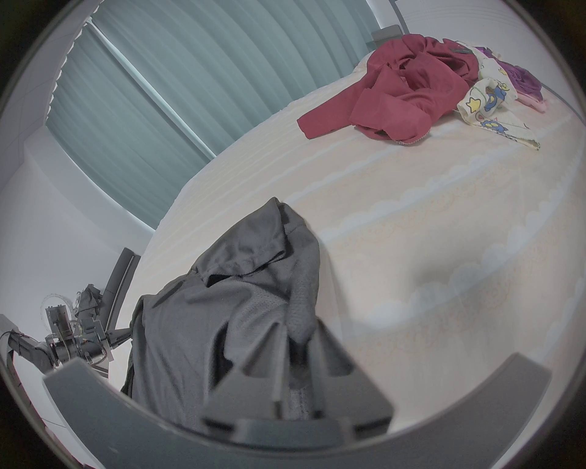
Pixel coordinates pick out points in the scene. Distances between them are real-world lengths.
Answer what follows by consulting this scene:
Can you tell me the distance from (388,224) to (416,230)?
0.071 ft

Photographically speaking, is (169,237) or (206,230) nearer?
(206,230)

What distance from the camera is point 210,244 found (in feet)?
0.82

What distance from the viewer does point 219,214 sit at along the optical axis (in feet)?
0.99

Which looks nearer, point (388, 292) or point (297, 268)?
point (388, 292)

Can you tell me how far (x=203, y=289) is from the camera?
162 millimetres

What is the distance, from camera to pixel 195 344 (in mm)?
123

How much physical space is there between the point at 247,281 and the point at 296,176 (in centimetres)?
16.1

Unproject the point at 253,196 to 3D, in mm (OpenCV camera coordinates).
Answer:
(-65, -64, 260)

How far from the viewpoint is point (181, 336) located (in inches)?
5.47

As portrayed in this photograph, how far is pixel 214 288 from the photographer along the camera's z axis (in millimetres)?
150

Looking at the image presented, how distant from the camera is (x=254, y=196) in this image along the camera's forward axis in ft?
0.85

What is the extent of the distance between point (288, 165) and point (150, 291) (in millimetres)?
468

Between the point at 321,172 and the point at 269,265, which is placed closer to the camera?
the point at 269,265

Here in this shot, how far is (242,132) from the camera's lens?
1181mm

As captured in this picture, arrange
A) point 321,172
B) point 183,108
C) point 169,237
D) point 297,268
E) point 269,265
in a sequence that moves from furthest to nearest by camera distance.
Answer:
point 183,108 → point 169,237 → point 321,172 → point 269,265 → point 297,268

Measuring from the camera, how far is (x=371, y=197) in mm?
135

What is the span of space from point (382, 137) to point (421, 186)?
0.316 ft

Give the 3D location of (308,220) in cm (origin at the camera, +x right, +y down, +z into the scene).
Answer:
(1.7, -1.5, 16.0)

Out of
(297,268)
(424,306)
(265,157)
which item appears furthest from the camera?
(265,157)

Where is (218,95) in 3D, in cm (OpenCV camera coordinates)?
(-57.2, -108.4, 91.2)

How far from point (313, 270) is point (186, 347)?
0.16 metres

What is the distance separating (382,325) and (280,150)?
0.35 m
